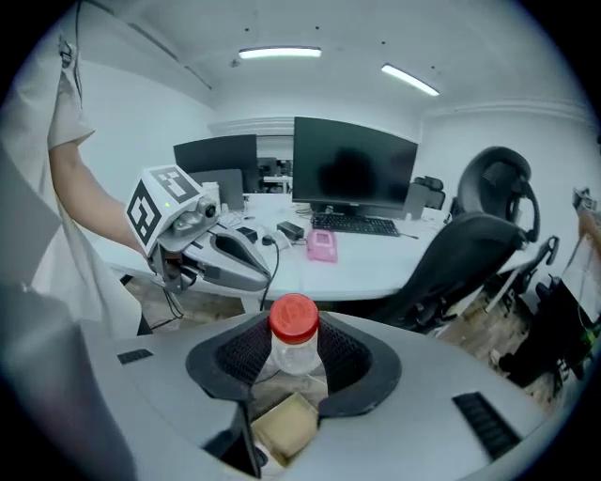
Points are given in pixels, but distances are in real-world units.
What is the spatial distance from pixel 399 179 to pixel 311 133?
0.477 metres

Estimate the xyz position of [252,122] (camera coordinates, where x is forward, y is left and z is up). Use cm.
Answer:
(242.6, 100.8, 258.4)

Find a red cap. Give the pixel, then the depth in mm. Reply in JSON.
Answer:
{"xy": [294, 319], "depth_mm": 94}

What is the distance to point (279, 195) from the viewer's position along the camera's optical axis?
121.1 cm

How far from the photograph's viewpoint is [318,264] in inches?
16.11

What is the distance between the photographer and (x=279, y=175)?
10.106ft

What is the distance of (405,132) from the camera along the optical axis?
230.5 centimetres

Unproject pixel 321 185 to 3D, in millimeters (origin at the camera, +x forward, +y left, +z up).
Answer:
(598, -99, 254)

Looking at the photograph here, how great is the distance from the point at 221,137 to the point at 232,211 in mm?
480

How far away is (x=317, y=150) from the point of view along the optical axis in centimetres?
51.9

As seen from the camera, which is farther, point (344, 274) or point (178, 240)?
point (344, 274)

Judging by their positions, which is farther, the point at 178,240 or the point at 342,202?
the point at 342,202

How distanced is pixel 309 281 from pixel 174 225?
0.303 meters

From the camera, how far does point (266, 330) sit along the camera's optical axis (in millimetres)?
95

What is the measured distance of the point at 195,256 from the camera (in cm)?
12.9

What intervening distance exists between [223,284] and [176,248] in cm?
6.4

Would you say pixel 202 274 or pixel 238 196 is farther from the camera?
pixel 238 196

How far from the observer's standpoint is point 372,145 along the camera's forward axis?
1.655 ft
